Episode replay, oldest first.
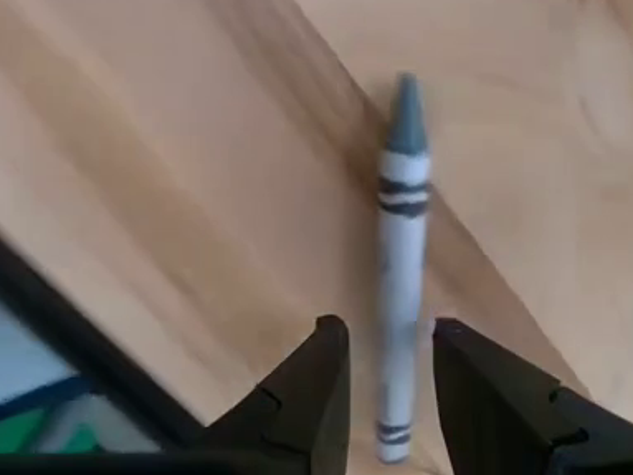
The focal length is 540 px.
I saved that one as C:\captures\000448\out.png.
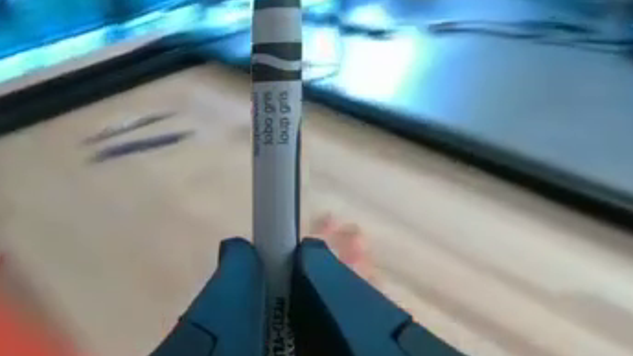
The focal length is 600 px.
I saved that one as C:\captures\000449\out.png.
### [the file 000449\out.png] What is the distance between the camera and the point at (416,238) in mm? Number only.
427

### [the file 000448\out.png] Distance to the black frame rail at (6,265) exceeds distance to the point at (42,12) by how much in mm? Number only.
36

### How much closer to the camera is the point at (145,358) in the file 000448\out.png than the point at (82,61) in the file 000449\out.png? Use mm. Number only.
623

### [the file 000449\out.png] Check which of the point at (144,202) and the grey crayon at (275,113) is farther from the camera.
point at (144,202)

